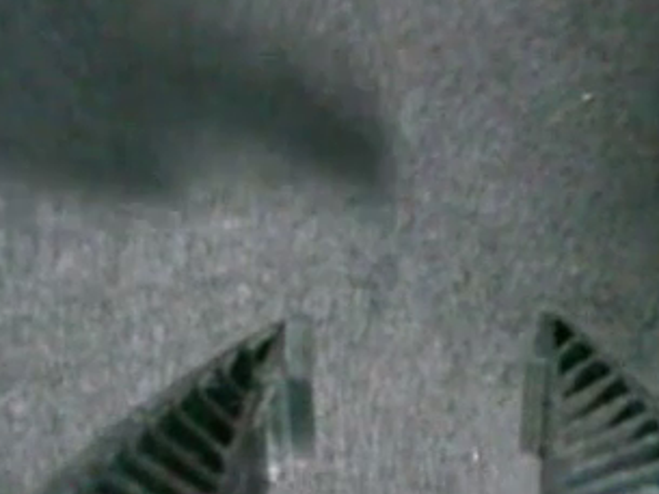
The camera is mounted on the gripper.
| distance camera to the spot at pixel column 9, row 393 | 163 millimeters. |
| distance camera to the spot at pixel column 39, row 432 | 165 millimeters. |
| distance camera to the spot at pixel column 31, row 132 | 153 millimeters. |
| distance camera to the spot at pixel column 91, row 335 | 160 millimeters. |
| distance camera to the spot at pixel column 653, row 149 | 151 millimeters. |
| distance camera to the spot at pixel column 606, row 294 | 157 millimeters. |
